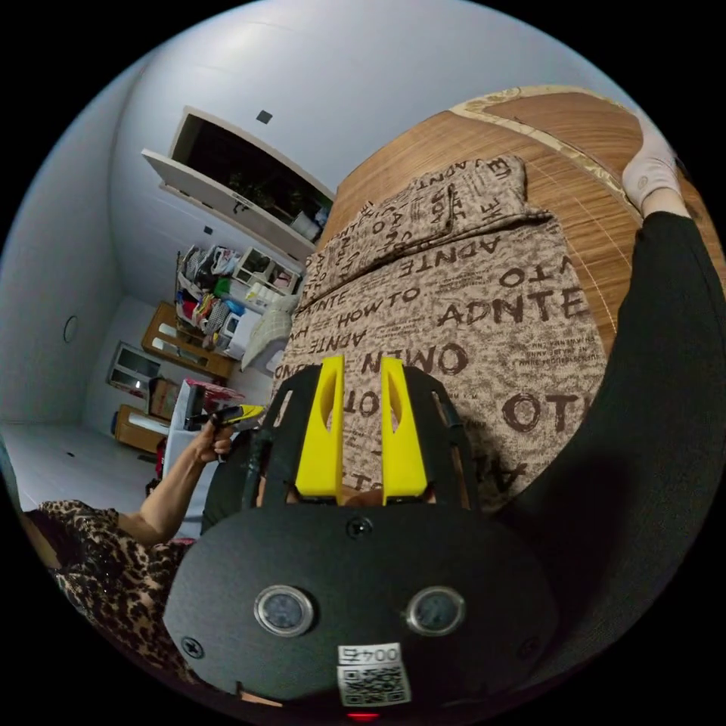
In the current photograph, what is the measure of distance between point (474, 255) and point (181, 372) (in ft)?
14.52

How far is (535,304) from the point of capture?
17.9cm

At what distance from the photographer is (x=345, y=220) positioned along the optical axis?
66.0 centimetres

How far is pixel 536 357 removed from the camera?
0.17m

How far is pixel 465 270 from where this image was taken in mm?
254

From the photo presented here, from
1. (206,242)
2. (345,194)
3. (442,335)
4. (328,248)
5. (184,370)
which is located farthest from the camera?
(184,370)

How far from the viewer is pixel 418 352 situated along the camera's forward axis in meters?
0.27

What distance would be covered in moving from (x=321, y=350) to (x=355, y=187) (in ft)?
2.91

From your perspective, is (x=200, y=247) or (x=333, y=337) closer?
(x=333, y=337)

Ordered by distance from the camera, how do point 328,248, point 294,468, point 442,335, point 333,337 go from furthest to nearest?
point 328,248 → point 333,337 → point 442,335 → point 294,468

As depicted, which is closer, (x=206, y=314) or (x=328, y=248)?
(x=328, y=248)

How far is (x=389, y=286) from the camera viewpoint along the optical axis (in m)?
0.35

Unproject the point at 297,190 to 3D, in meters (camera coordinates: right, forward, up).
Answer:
(-0.981, 2.325, 2.568)

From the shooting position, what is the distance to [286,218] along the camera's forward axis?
251.5 cm

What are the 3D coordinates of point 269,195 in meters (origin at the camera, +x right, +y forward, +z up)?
(-1.317, 2.148, 2.380)

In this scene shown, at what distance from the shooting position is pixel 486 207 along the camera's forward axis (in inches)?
9.61

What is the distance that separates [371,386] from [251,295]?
2.43 meters

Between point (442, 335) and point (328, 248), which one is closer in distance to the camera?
point (442, 335)

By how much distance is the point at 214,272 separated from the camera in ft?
6.59

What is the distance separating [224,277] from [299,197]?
5.261 feet

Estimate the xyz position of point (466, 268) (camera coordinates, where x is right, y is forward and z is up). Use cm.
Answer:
(13.9, 25.4, 13.8)

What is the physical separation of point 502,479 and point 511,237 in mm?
297

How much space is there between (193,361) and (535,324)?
4375mm
